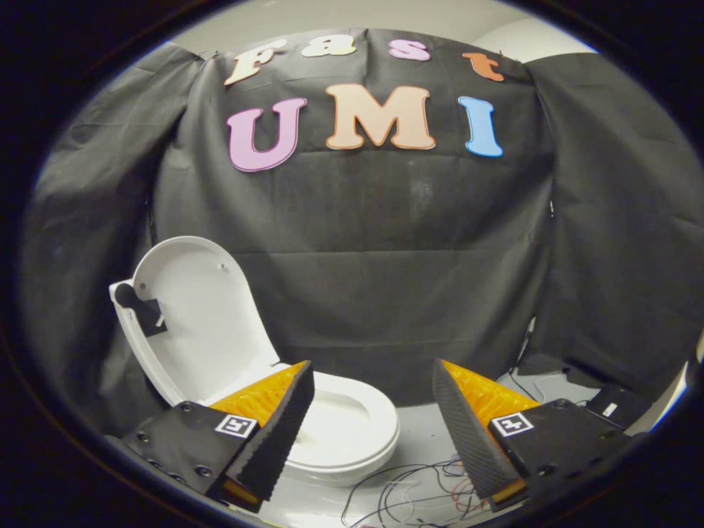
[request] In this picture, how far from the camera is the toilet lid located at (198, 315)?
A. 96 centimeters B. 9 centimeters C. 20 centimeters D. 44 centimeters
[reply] D. 44 centimeters
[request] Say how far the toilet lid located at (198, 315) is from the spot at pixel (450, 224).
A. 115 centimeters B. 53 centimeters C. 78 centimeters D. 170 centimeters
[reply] C. 78 centimeters
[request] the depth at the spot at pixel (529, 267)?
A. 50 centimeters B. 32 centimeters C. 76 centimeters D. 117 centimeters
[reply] C. 76 centimeters
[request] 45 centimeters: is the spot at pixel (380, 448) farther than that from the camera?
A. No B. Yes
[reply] A. No
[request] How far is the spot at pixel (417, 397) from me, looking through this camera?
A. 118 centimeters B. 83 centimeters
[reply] B. 83 centimeters
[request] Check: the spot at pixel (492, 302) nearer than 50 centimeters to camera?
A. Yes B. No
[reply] B. No
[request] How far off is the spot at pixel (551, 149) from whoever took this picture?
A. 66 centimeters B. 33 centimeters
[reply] A. 66 centimeters
